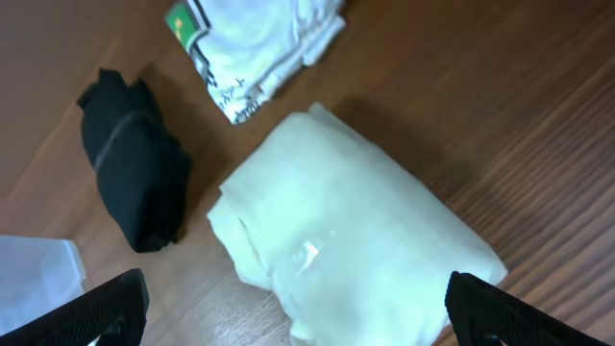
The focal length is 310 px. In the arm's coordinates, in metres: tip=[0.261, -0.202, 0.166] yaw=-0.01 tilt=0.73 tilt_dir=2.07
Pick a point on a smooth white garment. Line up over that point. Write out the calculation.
Smooth white garment: at (340, 235)
Where the gripper would land: (374, 259)
Gap right in the picture ≈ -0.022 m
Gap up in the picture ≈ 0.014 m
Picture right, in the arm's axes = (cos(yaw), sin(yaw)) = (cos(-0.01), sin(-0.01)) = (1.000, -0.010)
Picture up, in the arm's axes = (-sin(yaw), cos(yaw)) = (0.010, 1.000)
Move = gap right × picture right + gap up × picture up = -0.022 × (1.000, -0.010) + 0.014 × (0.010, 1.000) = (-0.022, 0.014) m
Target = tip + move = (0.261, -0.202) + (-0.022, 0.014) = (0.239, -0.188) m
Length of the move = √((-0.022)² + 0.014²) = 0.026 m
Lined up already (within 0.02 m)? 0.026 ≥ 0.02, so no
